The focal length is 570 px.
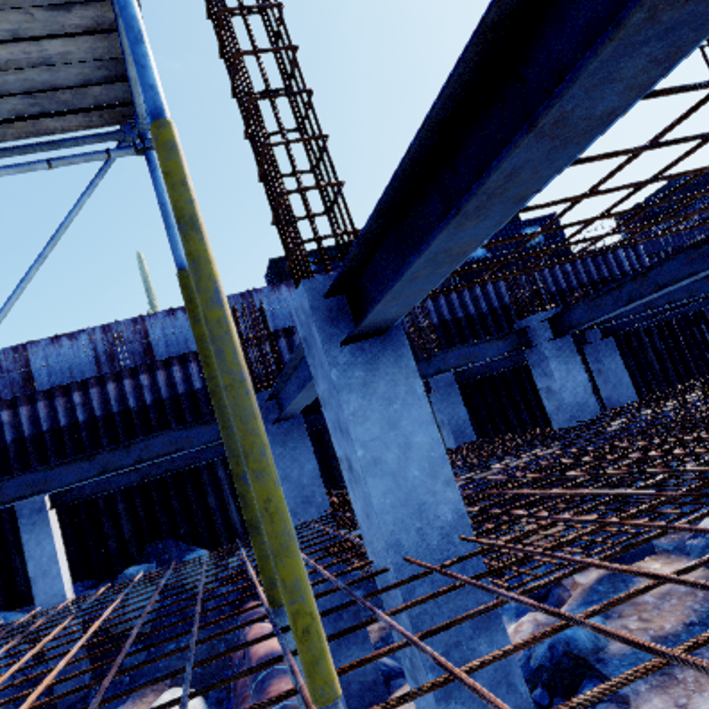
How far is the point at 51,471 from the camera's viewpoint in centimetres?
809

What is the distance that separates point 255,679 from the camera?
7.42 metres

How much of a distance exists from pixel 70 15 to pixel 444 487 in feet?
11.2

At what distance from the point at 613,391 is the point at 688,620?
9906mm

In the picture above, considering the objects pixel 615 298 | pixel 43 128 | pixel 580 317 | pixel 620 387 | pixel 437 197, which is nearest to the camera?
pixel 437 197

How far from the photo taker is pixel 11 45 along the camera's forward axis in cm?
274

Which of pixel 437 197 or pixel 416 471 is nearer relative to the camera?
pixel 437 197

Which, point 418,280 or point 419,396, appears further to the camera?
point 419,396

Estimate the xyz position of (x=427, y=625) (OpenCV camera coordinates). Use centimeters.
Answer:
(46, 172, 368)

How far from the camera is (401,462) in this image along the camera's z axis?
3877mm

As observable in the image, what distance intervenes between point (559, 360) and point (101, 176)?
842 cm

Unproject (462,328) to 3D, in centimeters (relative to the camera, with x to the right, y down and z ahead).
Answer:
(386, -94, 2062)

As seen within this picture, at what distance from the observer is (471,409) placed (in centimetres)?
2014

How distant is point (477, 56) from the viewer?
179cm

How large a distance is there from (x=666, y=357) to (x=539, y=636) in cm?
2316

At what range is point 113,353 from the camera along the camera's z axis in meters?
20.0

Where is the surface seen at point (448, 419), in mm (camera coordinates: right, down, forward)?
(2385, 1657, 14716)

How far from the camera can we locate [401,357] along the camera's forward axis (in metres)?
4.05

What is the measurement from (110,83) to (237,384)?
231 centimetres

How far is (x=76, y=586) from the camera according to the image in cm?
1567

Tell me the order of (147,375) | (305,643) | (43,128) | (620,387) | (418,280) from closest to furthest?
1. (305,643)
2. (418,280)
3. (43,128)
4. (620,387)
5. (147,375)

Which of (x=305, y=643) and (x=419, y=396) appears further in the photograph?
(x=419, y=396)

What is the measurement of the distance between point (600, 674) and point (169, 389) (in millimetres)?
14562
